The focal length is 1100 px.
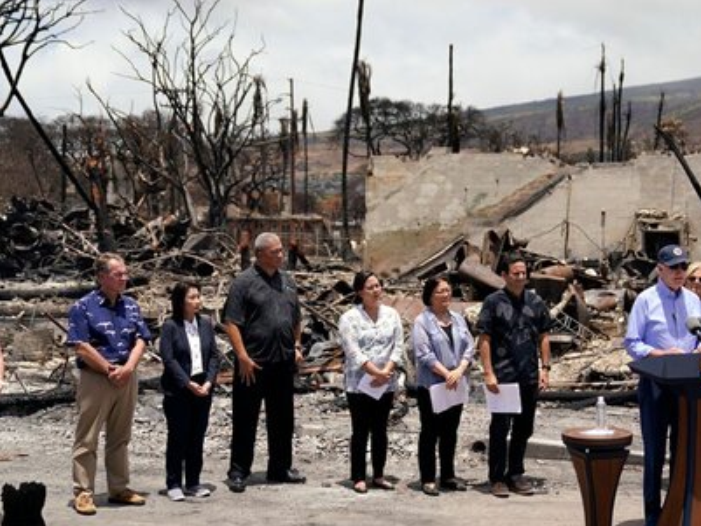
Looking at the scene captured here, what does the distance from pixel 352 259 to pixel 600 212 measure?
12.5 meters

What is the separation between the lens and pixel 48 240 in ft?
83.9

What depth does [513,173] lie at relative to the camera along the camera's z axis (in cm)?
2675

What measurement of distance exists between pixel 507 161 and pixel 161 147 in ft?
50.4

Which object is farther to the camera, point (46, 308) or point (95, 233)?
point (95, 233)

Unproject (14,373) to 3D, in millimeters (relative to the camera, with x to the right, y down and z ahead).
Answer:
(-3716, 1221, 12438)

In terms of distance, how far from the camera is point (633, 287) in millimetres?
20248

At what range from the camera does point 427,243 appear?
27057 millimetres

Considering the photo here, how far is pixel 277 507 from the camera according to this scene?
24.9 feet

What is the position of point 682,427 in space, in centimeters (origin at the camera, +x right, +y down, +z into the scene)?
(190, 94, 618)

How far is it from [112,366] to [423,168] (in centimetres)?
2047

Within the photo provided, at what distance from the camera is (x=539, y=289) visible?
18218 millimetres

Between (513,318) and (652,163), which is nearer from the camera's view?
(513,318)

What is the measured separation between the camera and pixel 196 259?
23.3 metres

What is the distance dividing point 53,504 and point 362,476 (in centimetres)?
215

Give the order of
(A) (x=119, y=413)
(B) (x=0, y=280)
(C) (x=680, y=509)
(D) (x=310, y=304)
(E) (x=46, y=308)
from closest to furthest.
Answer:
(C) (x=680, y=509) < (A) (x=119, y=413) < (D) (x=310, y=304) < (E) (x=46, y=308) < (B) (x=0, y=280)

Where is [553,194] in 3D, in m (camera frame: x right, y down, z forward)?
(4.92, -1.66, 26.41)

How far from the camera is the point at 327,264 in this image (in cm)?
3011

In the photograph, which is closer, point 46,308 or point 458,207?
point 46,308

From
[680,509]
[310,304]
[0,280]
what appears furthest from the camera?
[0,280]

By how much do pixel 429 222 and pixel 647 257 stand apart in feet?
18.0

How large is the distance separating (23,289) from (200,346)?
559 inches

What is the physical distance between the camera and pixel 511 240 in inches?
843
